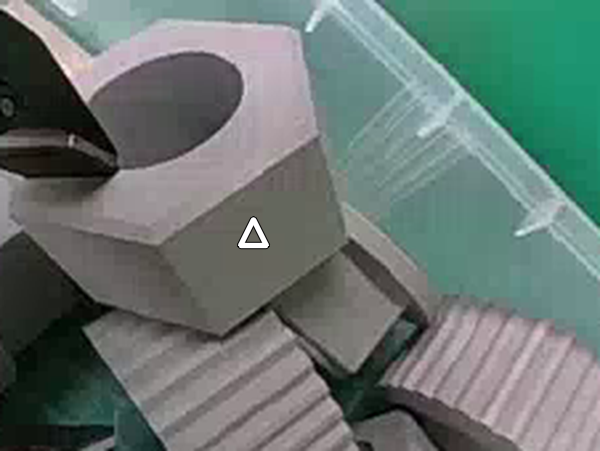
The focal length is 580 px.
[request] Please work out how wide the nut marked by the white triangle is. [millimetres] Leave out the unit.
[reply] 95
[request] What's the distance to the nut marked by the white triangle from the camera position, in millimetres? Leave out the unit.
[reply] 157
